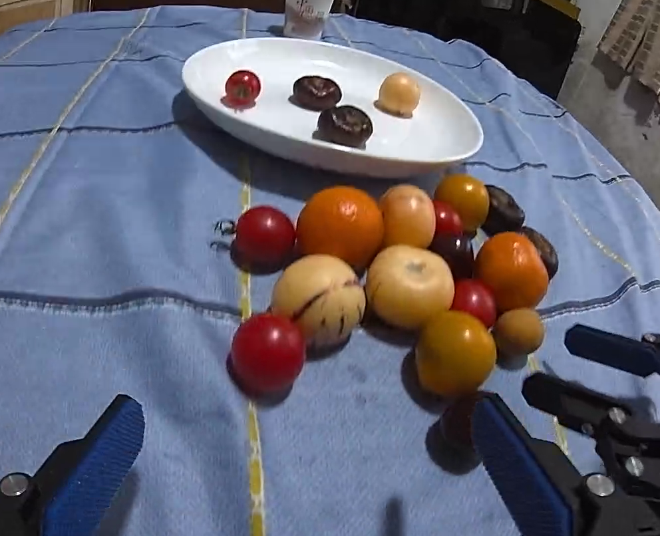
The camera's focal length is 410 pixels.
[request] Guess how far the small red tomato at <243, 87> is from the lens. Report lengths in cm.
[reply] 29.2
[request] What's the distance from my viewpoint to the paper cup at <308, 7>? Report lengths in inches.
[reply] 18.4
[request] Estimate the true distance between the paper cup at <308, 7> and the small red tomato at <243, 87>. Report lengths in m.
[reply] 0.275
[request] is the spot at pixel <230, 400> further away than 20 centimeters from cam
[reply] No
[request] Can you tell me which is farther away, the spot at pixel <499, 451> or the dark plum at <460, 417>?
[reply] dark plum at <460, 417>
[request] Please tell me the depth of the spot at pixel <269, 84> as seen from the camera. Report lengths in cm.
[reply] 35.2
